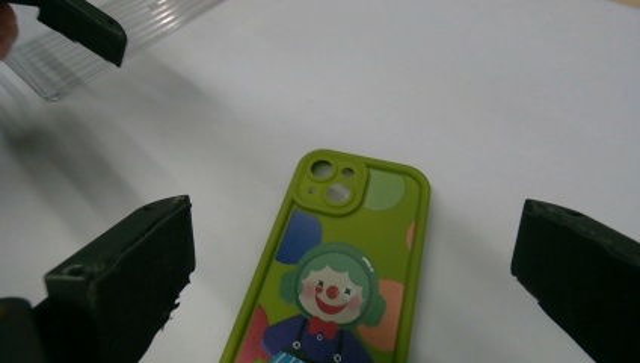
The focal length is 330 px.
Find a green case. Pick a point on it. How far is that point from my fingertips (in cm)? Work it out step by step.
Where the fingertips would meet: at (345, 200), depth ≈ 11.2 cm
Green case: at (328, 307), depth ≈ 14.8 cm
Forward = object depth − fingertip depth = 14.8 − 11.2 = 3.6 cm
Right of the fingertips ≈ -0.5 cm
Down from the fingertips ≈ 5.0 cm
Straight-line distance = √(forward² + right² + down²) = √(3.6² + (-0.5)² + 5.0²) = 6.2 cm
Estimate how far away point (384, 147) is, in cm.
20.7
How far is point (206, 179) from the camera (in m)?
0.204
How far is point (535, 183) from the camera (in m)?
0.185
